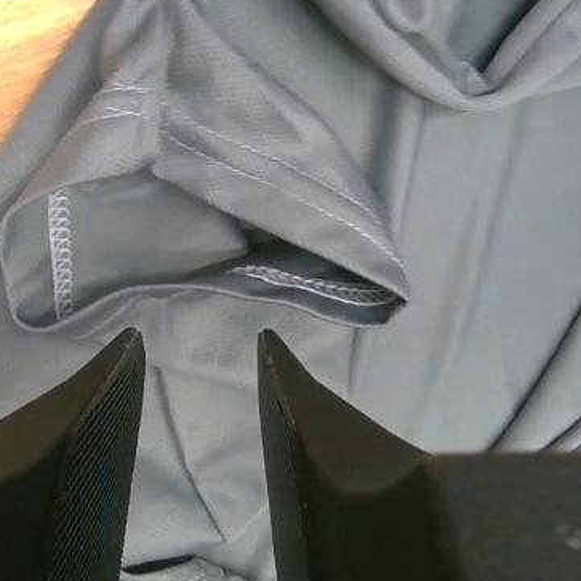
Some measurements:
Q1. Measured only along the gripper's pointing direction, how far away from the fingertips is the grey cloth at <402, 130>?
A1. 8.8 cm

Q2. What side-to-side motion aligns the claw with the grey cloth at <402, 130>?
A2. Right 6.7 cm

